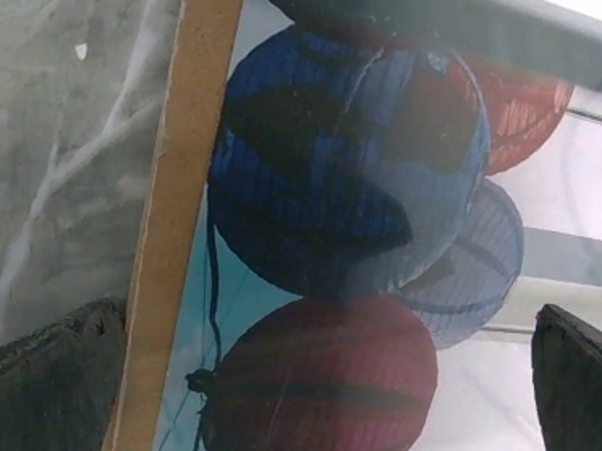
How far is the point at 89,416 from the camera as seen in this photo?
134 mm

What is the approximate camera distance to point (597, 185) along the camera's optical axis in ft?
0.608

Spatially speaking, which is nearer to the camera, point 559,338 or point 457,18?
point 559,338

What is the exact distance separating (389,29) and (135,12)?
0.053m

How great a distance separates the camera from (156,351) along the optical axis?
0.159 metres

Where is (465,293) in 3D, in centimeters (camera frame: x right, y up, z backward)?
(4.4, -1.8, -18.2)

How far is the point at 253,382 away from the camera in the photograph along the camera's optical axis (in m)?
0.169

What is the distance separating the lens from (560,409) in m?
0.122

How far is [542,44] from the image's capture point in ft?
0.543

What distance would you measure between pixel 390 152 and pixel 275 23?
1.56 inches

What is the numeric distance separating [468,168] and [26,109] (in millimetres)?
99

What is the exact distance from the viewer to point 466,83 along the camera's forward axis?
16.2 cm

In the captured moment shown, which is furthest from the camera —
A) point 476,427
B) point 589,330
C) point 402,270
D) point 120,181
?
point 476,427

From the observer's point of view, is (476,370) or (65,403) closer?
(65,403)

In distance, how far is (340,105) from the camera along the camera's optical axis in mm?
154

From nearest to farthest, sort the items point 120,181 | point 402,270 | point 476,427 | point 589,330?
point 589,330, point 120,181, point 402,270, point 476,427

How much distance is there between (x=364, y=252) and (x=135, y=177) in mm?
56

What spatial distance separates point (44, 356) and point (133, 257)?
4.0 centimetres

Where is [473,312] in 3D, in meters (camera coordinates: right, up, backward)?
(0.047, -0.023, -0.185)

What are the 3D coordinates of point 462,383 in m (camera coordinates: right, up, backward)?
(0.045, -0.044, -0.192)

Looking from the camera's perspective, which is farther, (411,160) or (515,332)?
(515,332)

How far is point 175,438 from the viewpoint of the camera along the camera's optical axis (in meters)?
0.167

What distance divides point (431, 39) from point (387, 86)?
1.5 centimetres
